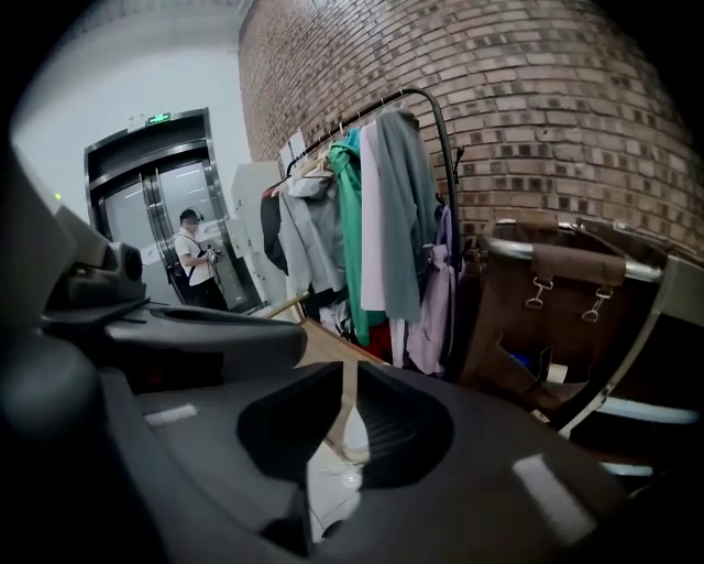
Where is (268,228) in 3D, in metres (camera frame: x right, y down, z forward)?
(-0.507, -0.311, 0.924)

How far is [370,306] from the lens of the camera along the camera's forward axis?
1.611 feet

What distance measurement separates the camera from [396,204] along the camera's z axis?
32.2 cm

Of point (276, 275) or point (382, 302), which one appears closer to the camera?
point (382, 302)

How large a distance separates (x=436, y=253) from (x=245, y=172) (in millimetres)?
1735

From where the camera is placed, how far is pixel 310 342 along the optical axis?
2.242 feet

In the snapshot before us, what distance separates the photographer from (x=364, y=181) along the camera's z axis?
1.239ft

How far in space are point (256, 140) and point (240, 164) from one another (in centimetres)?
68.6

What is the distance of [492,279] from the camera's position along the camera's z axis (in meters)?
0.255

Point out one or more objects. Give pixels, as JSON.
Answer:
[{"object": "slipper", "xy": [355, 424]}]

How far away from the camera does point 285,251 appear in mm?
878

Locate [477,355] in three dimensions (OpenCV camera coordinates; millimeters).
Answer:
(292, 176, 314)

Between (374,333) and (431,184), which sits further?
(374,333)

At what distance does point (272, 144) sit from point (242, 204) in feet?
2.205

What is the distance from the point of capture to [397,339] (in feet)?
2.115

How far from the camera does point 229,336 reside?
0.063 meters

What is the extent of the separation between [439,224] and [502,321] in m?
0.345

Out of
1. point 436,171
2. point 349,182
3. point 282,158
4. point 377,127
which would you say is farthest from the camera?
point 282,158
